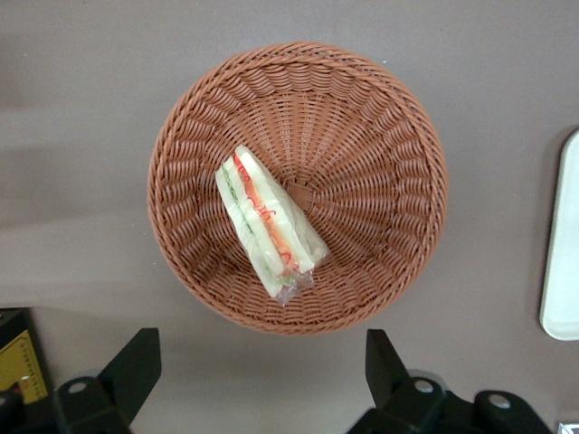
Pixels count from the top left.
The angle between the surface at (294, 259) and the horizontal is 34°.
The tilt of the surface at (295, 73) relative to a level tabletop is 62°.
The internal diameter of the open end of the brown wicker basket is 27.2 cm.
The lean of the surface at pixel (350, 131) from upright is 81°.
